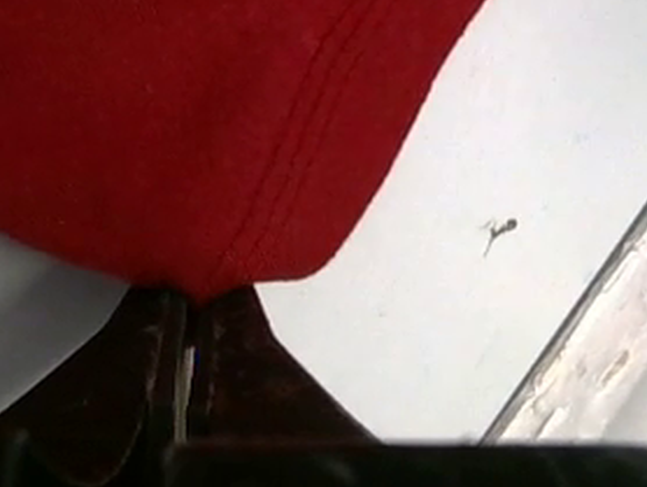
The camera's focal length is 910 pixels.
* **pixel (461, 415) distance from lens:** 11in
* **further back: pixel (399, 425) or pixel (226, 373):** Pixel (399, 425)
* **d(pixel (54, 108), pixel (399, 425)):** 6in
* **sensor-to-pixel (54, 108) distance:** 5in
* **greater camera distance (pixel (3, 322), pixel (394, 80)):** Pixel (394, 80)
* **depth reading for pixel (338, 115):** 6in
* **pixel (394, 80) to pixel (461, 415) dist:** 5in
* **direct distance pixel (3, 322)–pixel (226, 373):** 2in
